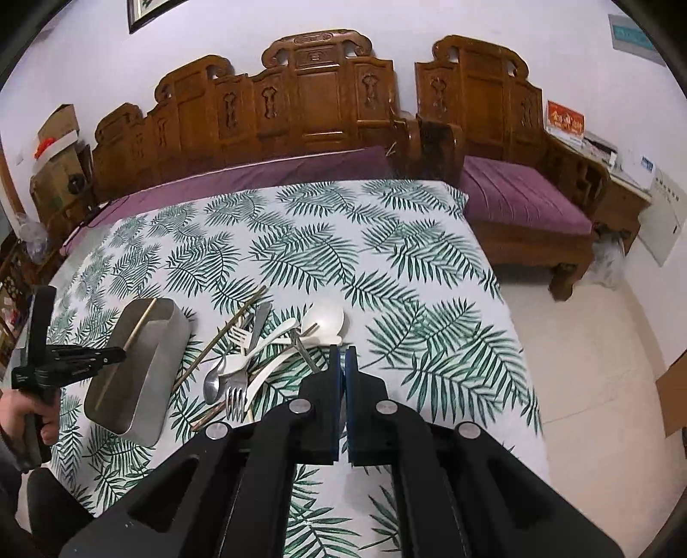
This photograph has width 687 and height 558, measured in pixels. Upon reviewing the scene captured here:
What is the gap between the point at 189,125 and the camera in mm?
1071

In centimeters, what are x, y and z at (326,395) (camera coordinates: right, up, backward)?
(-0.5, -3.7, -8.8)

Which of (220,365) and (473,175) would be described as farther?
(473,175)

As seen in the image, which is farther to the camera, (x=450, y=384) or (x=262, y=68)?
(x=262, y=68)

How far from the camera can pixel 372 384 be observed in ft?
0.313

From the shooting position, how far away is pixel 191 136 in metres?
1.109

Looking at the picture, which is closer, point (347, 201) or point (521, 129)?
point (347, 201)

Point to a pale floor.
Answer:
(601,365)

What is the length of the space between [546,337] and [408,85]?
1.295 metres

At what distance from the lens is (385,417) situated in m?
0.076

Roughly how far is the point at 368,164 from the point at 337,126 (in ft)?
0.983

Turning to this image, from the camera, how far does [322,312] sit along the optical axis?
33.7cm

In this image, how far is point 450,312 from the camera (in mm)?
339

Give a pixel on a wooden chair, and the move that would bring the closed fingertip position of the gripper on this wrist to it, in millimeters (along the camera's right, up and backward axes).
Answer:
[515,193], offset (614, 376, -613)

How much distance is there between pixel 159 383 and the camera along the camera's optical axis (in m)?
0.260

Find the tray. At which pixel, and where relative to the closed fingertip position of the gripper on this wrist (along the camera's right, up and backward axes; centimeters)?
[168,326], offset (-22.9, -1.2, -16.2)

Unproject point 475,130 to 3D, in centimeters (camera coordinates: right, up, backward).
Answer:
(65.4, 77.6, -99.7)

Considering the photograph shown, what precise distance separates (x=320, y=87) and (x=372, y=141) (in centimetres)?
37.2

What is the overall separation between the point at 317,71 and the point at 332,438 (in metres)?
1.372

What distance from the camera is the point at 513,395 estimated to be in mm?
247
